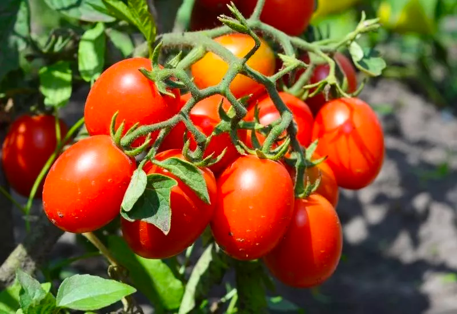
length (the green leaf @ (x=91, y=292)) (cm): 4.5
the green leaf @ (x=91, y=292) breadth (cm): 2.0
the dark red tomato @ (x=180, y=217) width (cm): 4.7
